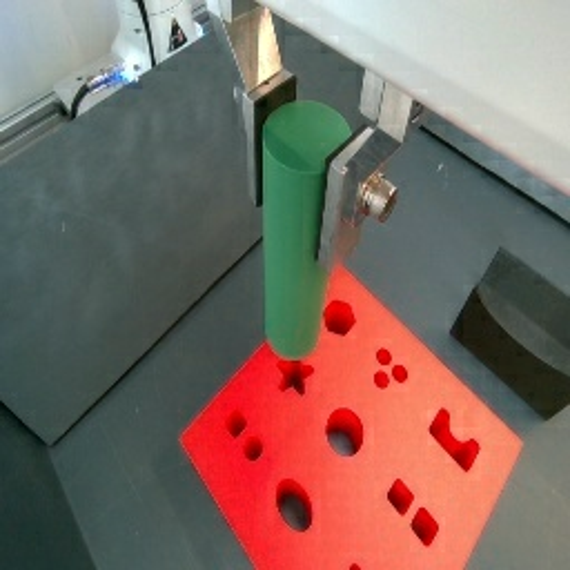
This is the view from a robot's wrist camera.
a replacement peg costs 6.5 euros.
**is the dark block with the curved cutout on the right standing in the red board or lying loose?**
it's lying loose on the grey surface.

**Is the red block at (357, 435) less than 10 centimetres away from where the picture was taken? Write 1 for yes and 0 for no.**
0

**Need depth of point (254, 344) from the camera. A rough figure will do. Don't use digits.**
forty-three centimetres

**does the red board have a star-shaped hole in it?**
yes, it does

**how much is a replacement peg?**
6.5 euros

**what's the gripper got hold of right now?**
it's holding a green cylinder.

